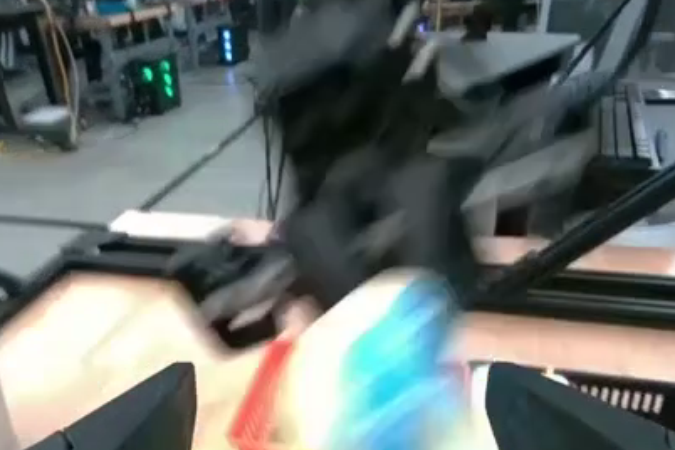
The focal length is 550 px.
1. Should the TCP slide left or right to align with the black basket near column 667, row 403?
Right.
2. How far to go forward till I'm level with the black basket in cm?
23.0 cm.
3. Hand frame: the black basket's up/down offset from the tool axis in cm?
Down: 15.1 cm.
